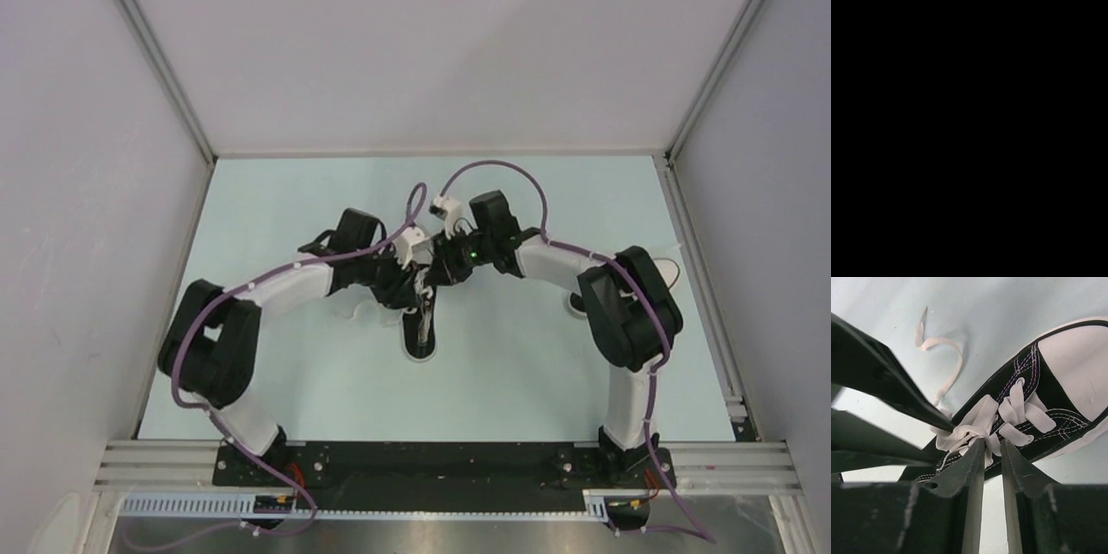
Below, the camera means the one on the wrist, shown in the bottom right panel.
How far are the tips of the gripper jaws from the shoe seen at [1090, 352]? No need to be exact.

It measures 8 cm.

